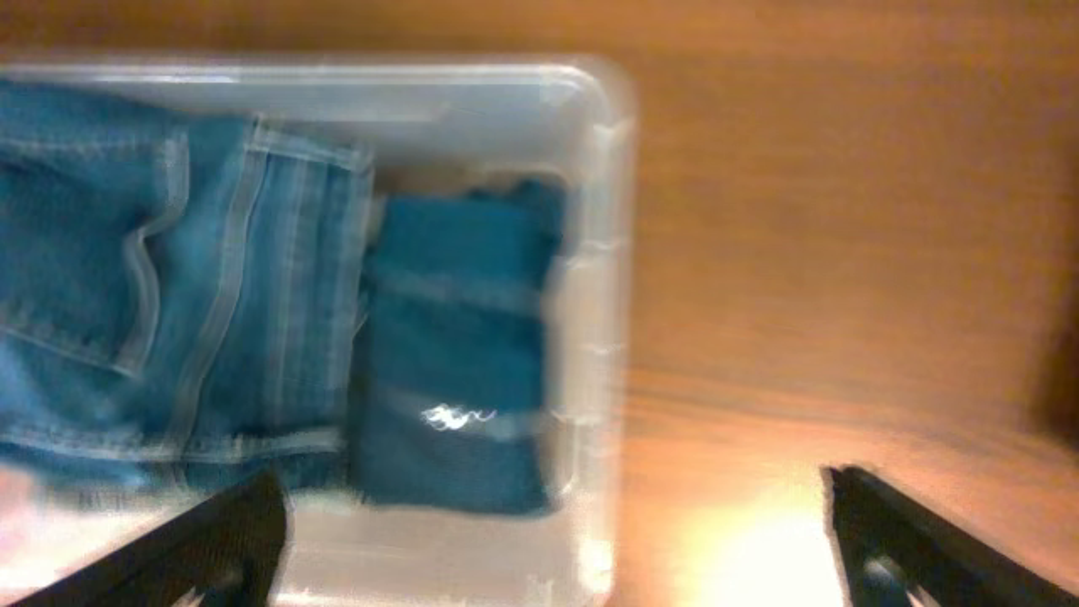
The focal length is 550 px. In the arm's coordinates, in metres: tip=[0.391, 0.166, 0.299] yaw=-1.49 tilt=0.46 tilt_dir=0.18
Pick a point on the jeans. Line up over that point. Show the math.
Jeans: at (186, 218)
Going straight down, the gripper lands at: (557, 359)
Gap right in the picture: about -0.215 m
Gap up in the picture: about 0.089 m
Picture right, in the arm's axes = (cos(yaw), sin(yaw)) = (cos(-1.49), sin(-1.49)) = (0.081, -0.997)
Picture up, in the arm's axes = (-sin(yaw), cos(yaw)) = (0.997, 0.081)
Move = gap right * picture right + gap up * picture up = -0.215 * (0.081, -0.997) + 0.089 * (0.997, 0.081) = (0.071, 0.222) m
New position = tip + move = (0.391, 0.166) + (0.071, 0.222) = (0.462, 0.388) m
Length of the move = sqrt(0.071^2 + 0.222^2) = 0.233 m
Lined up to begin with (within 0.02 m)? 0.233 >= 0.02, so no
